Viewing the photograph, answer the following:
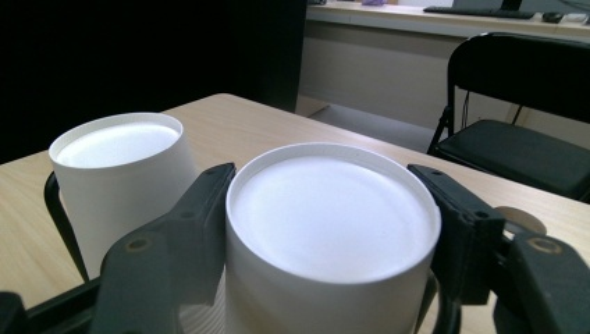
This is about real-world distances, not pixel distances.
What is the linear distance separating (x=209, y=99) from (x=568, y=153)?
1029mm

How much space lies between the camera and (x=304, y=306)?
0.065 metres

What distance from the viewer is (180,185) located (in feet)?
0.451

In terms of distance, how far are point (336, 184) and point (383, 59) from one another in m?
1.473

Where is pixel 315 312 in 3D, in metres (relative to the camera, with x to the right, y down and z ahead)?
(0.005, 0.032, 0.065)

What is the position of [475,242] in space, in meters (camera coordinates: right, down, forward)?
(0.042, 0.018, 0.070)

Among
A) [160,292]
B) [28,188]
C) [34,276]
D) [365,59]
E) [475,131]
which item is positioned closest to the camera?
[160,292]

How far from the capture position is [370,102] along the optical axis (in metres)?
1.547

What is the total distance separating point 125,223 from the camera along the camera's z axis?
125 mm

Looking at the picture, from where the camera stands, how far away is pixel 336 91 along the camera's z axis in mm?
1632

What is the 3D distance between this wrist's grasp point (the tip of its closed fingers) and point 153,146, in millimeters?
72

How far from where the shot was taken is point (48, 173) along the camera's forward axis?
14.72 inches

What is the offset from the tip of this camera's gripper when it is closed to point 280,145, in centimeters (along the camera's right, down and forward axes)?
(-2.9, -3.7, 33.2)

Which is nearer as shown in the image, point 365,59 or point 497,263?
point 497,263

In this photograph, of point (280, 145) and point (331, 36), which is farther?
point (331, 36)

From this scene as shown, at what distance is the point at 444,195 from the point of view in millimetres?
82

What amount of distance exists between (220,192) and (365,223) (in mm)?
40

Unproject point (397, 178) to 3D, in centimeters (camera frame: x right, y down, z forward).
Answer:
(3.1, 0.4, 9.2)

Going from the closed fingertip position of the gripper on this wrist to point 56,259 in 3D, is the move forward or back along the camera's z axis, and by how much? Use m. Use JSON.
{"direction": "forward", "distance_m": 0.151}

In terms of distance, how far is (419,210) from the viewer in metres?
0.082

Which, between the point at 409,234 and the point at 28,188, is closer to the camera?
the point at 409,234

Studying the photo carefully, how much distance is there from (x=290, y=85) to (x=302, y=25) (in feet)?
0.879

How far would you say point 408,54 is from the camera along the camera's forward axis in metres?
1.341

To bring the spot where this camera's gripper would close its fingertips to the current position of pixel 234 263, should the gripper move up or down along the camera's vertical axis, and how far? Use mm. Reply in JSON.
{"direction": "down", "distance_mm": 18}

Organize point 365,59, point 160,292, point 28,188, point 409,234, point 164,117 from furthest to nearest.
point 365,59 → point 28,188 → point 164,117 → point 409,234 → point 160,292
